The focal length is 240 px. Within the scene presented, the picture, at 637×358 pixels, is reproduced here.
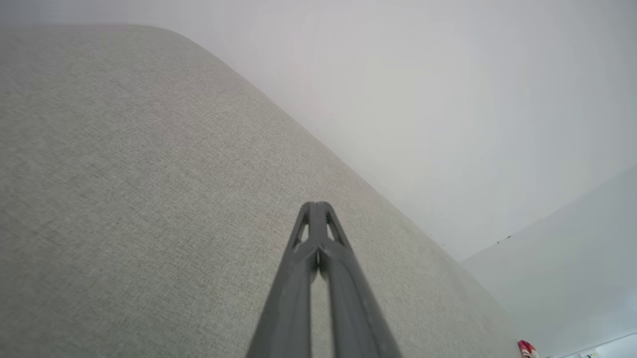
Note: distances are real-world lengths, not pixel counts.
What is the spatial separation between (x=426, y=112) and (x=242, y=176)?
0.510 m

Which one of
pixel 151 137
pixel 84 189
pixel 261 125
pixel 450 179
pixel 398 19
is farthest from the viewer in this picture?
pixel 450 179

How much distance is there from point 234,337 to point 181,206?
0.341 feet

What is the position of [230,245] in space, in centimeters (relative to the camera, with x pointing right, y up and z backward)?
(-7.0, -6.2, -19.8)

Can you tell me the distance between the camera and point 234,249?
7.83 inches

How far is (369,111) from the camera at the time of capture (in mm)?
616

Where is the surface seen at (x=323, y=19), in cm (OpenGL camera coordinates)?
(1.3, 32.3, -52.4)

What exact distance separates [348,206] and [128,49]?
13.72 inches

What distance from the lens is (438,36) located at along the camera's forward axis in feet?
1.684

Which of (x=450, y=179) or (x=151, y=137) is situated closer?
(x=151, y=137)

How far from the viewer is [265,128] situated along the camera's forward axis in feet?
1.184

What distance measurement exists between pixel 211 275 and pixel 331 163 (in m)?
0.285

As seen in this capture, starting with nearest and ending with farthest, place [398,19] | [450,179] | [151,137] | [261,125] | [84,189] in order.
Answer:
1. [84,189]
2. [151,137]
3. [261,125]
4. [398,19]
5. [450,179]

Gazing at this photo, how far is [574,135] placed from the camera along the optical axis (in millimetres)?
586

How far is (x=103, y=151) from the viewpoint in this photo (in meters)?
0.181

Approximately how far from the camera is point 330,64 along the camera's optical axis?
0.571 metres

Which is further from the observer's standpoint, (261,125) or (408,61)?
(408,61)

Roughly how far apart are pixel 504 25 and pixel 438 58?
0.138 meters

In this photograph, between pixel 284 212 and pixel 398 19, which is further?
pixel 398 19

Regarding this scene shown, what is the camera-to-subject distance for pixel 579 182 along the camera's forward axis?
2.143 feet

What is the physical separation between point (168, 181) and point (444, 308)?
0.390 m

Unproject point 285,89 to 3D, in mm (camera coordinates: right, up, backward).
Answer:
(-77, 200, -611)

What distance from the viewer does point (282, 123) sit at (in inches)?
16.37
